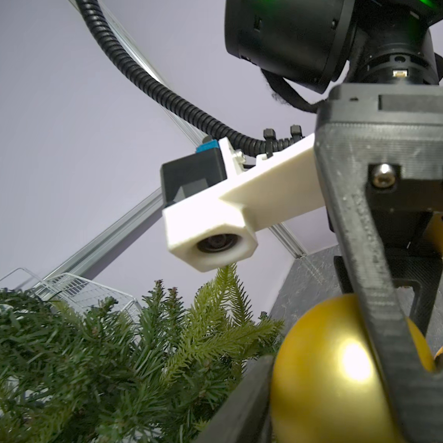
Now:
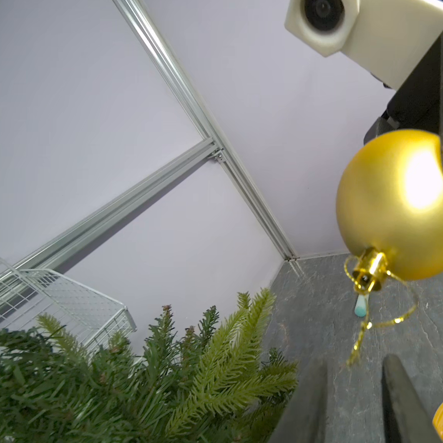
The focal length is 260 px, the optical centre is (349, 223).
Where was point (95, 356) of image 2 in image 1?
[87, 314]
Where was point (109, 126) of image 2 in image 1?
[113, 151]
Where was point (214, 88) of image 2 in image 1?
[204, 104]
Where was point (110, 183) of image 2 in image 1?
[119, 200]
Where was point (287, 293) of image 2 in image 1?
[298, 286]
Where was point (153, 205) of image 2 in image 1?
[161, 217]
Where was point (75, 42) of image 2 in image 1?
[76, 83]
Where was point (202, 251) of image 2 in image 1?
hidden
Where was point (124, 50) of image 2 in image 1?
[120, 84]
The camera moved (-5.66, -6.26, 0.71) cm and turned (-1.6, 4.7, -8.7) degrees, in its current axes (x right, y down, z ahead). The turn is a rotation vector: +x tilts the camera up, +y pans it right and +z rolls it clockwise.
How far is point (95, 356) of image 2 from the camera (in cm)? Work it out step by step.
In image 1: (87, 314)
Lens distortion: small, but non-square pixels can throw off triangulation
Depth by eye ≈ 19.5 cm
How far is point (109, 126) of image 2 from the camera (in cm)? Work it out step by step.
In image 1: (113, 151)
Lens distortion: small, but non-square pixels can throw off triangulation
Depth by eye ≈ 50.2 cm
